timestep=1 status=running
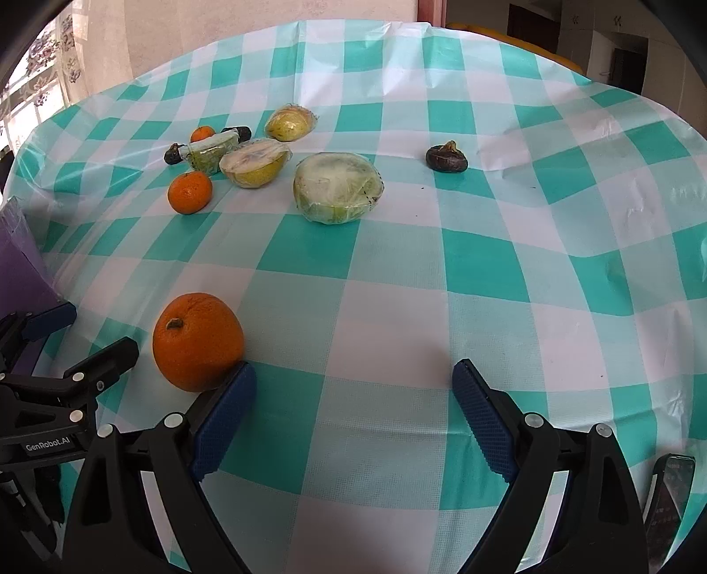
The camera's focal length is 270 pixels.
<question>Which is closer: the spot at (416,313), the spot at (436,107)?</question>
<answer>Of the spot at (416,313) and the spot at (436,107), the camera is closer to the spot at (416,313).</answer>
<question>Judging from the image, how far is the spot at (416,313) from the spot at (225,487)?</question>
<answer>Measured point to point, the spot at (416,313) and the spot at (225,487) are 129 mm apart.</answer>
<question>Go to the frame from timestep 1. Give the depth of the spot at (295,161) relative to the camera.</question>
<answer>The spot at (295,161) sits 252 mm from the camera.</answer>
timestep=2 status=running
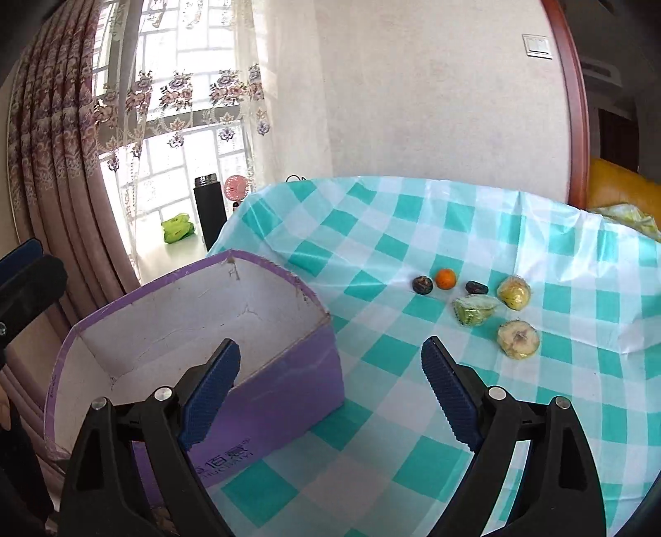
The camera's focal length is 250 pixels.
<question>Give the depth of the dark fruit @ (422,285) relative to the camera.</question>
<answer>The dark fruit @ (422,285) sits 415 mm from the camera.</answer>
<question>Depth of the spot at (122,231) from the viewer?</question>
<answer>From the lens, the spot at (122,231) is about 706 mm away.</answer>
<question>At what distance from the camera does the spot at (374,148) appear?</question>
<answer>Looking through the camera, the spot at (374,148) is about 968 mm away.</answer>
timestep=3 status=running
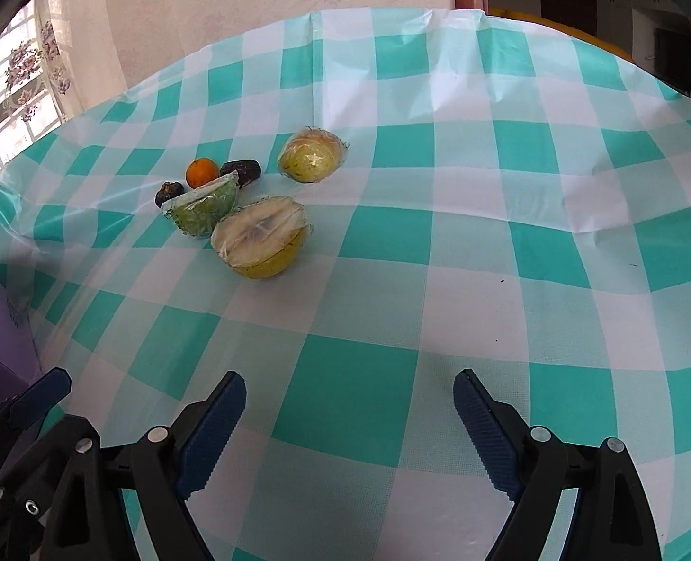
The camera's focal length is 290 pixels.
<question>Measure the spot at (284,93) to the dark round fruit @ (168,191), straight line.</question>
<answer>The distance separating the spot at (284,93) and the dark round fruit @ (168,191) is roughly 171 mm.</answer>
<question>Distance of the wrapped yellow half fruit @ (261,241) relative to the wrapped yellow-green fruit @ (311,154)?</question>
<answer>The wrapped yellow-green fruit @ (311,154) and the wrapped yellow half fruit @ (261,241) sit about 124 mm from each other.</answer>
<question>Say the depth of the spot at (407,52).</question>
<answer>The spot at (407,52) is at a depth of 233 mm.</answer>
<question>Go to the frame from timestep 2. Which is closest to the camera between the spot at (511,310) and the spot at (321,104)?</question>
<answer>Between the spot at (511,310) and the spot at (321,104), the one that comes first in depth is the spot at (511,310).</answer>
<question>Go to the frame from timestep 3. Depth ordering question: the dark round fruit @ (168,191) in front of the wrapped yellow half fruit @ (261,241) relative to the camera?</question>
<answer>Nope</answer>
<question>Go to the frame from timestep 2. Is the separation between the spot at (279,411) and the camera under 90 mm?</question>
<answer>Nope</answer>
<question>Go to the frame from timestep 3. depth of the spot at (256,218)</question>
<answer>The spot at (256,218) lies at roughly 177 mm from the camera.</answer>
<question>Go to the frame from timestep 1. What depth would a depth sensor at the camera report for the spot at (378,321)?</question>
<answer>The z-distance from the camera to the spot at (378,321) is 139 mm.</answer>
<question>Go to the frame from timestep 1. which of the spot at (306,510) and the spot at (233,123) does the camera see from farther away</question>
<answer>Between the spot at (306,510) and the spot at (233,123), the one lying at greater depth is the spot at (233,123).</answer>
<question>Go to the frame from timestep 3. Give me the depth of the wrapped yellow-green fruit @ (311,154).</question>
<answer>The image puts the wrapped yellow-green fruit @ (311,154) at a depth of 245 mm.</answer>
